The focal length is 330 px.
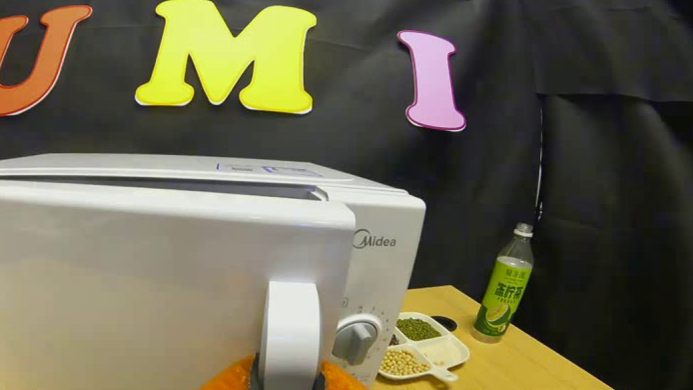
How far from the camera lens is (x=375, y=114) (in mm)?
686

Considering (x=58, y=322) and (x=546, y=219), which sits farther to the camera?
(x=546, y=219)

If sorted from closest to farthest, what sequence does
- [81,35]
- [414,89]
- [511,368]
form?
1. [511,368]
2. [81,35]
3. [414,89]

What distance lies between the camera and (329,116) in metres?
0.649

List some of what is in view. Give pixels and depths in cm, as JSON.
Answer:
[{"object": "microwave", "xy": [153, 280], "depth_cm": 10.0}, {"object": "bench", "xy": [532, 379], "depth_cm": 29.6}, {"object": "dial", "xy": [355, 338], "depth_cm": 19.2}, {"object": "control panel", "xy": [388, 260], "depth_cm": 19.8}, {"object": "green bottle", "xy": [502, 289], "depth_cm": 39.4}]

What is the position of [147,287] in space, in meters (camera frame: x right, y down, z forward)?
(-0.076, 0.040, 0.100)

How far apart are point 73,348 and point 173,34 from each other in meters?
0.642

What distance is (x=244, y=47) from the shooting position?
0.568 metres

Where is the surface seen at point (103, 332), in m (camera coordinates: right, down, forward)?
(-0.105, 0.068, 0.097)

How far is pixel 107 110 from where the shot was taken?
1.480ft

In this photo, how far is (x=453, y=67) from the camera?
73.5 centimetres

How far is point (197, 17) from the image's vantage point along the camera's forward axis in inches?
20.20

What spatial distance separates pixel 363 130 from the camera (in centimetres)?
67.7

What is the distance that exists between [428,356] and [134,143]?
0.616m

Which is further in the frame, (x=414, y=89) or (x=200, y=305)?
(x=414, y=89)

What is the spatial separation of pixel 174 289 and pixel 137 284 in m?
0.016

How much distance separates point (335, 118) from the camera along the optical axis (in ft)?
2.145
